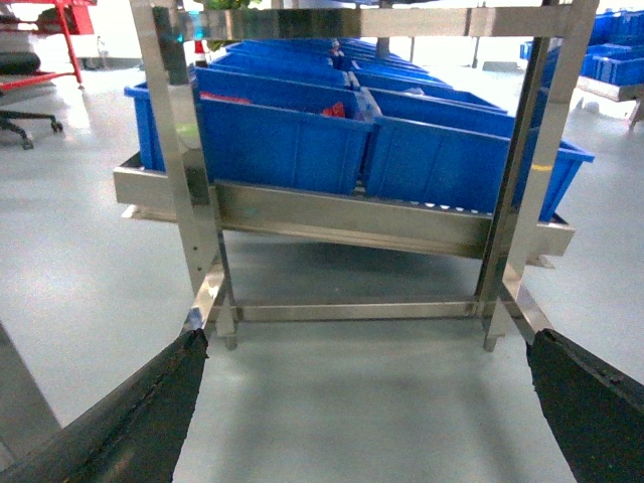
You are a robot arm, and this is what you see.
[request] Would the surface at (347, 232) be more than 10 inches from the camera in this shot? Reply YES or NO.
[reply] YES
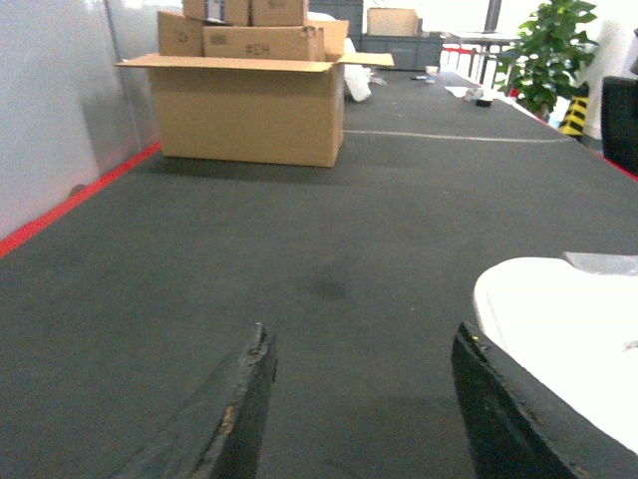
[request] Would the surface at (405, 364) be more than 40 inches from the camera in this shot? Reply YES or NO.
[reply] NO
